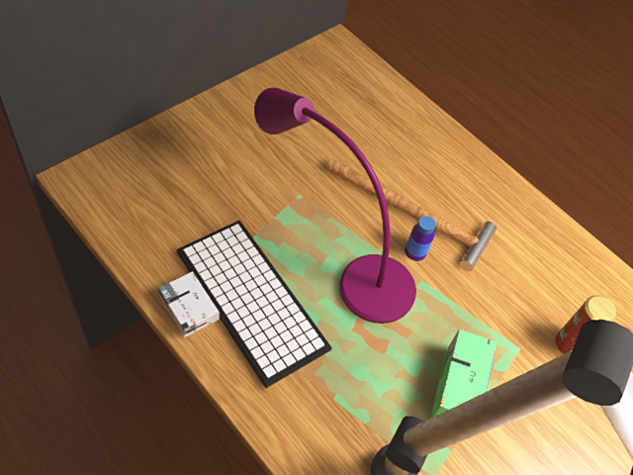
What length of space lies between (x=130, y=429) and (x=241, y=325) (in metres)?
0.820

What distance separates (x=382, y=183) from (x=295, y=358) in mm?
426

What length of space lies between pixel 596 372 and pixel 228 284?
0.734m

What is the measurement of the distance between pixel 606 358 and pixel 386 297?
645 millimetres

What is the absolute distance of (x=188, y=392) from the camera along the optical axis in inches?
75.24

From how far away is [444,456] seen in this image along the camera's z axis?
111.8cm

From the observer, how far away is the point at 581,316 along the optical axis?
45.64 inches

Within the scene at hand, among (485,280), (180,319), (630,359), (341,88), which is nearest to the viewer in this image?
(630,359)

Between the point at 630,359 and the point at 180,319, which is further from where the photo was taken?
the point at 180,319

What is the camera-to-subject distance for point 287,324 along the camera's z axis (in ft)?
3.931

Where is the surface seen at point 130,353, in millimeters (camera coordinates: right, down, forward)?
(-512, 319, 1954)

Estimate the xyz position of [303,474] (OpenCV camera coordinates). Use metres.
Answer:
(-0.020, 0.359, 1.079)

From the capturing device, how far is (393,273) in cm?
127.6

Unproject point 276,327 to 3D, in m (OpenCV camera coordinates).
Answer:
(-0.067, 0.150, 1.193)

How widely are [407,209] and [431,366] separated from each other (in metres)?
0.314

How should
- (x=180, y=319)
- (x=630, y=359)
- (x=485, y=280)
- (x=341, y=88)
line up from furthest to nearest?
(x=341, y=88) > (x=485, y=280) > (x=180, y=319) > (x=630, y=359)

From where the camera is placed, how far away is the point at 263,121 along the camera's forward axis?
3.868 ft

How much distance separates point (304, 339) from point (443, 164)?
506mm

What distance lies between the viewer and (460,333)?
1.161 m

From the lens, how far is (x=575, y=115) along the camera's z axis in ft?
8.766

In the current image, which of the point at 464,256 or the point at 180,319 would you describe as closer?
the point at 180,319

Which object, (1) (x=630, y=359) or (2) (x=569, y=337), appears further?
(2) (x=569, y=337)

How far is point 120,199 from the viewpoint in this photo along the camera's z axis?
1325mm
